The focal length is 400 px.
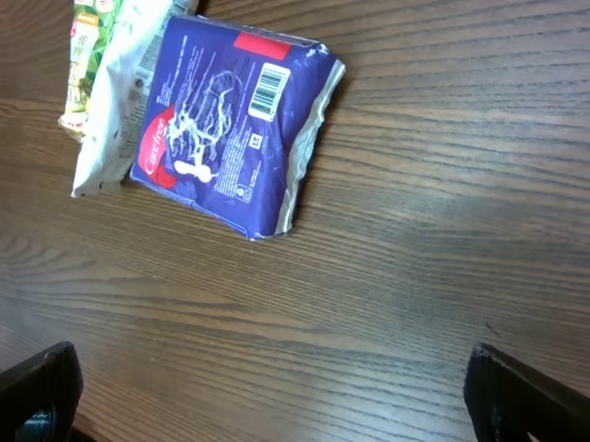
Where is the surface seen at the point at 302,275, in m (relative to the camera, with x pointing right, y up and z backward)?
(0.006, -0.042, -0.306)

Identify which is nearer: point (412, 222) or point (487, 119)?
point (487, 119)

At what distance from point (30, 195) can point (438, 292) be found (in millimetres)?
442

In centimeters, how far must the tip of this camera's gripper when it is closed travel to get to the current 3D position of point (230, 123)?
18.9

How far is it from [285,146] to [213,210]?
6.6cm

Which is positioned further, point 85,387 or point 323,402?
point 85,387

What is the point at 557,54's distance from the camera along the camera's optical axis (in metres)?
0.231

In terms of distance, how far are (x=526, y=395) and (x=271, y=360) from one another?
0.270 metres

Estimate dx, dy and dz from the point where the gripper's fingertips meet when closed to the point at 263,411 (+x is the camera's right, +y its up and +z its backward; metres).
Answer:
(-0.020, -0.125, -0.237)

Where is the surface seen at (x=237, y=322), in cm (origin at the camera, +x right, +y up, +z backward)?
(-4.9, -8.5, -33.5)

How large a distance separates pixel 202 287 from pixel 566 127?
0.284m

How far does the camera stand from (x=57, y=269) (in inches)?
16.96

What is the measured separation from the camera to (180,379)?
36.8 cm

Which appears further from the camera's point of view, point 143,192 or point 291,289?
point 143,192

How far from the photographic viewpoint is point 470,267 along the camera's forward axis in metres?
0.258

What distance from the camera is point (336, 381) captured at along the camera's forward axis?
0.302 metres

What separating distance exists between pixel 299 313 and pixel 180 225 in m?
0.133

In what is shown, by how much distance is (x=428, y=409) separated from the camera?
27.6 centimetres

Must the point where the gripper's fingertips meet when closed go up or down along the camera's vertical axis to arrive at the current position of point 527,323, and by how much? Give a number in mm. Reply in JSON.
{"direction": "down", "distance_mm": 27}

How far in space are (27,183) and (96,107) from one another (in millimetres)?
205

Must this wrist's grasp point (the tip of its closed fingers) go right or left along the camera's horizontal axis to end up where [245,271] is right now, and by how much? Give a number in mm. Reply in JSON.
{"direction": "left", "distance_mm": 35}

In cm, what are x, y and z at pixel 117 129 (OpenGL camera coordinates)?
(-14.7, 7.6, -32.0)

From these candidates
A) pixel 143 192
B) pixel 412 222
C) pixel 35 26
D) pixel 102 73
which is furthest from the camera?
pixel 35 26

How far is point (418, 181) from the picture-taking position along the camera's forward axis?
0.267 m

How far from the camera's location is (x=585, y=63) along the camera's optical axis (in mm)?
226

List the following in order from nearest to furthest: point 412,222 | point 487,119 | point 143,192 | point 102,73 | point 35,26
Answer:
point 487,119, point 412,222, point 102,73, point 143,192, point 35,26

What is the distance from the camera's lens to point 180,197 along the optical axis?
281 millimetres
